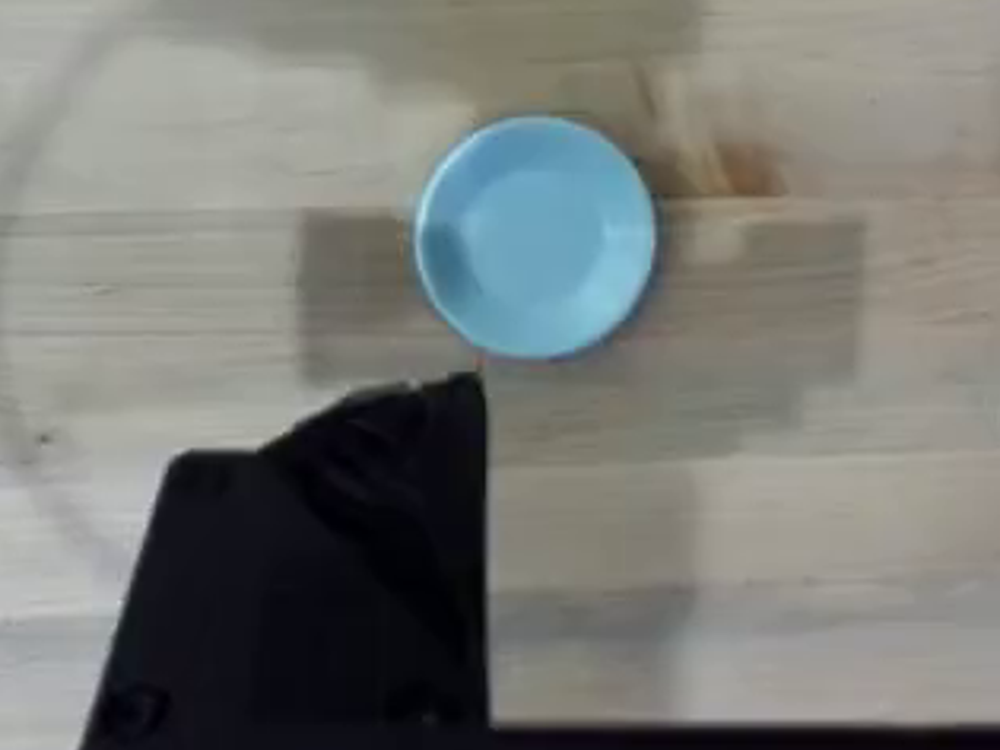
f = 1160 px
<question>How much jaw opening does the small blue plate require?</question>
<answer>8.2 centimetres</answer>
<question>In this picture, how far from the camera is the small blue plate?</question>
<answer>38.7 centimetres</answer>
